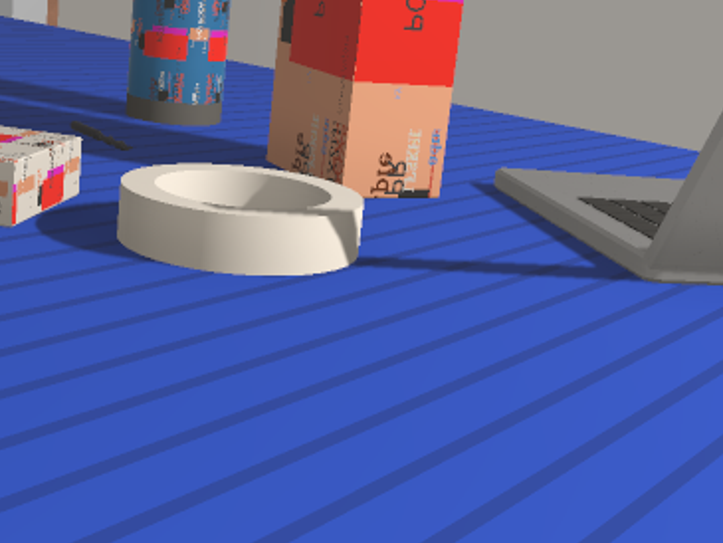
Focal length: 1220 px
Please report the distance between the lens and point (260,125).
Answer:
Around 859 millimeters.
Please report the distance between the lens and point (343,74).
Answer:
Around 639 millimeters.
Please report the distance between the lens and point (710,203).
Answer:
Around 511 millimeters.
